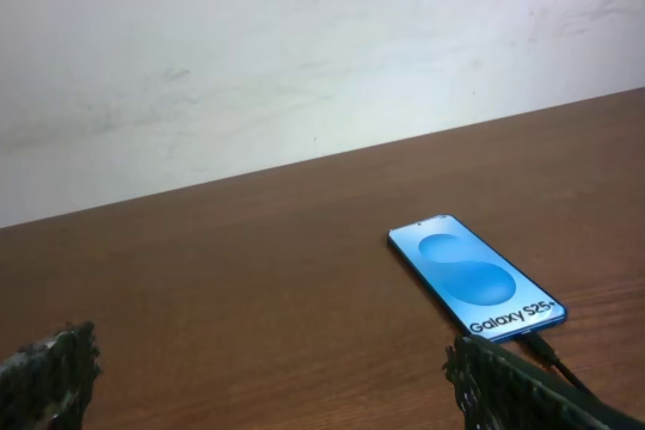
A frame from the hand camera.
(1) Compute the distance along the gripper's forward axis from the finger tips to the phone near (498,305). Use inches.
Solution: Along the tool axis, the phone near (498,305) sits beyond the tool tip by 6.7 in.
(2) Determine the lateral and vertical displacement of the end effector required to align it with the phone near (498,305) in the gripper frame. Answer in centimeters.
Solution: The alignment correction needed for the phone near (498,305) in the gripper frame is 17.2 cm to the right and 12.4 cm down.
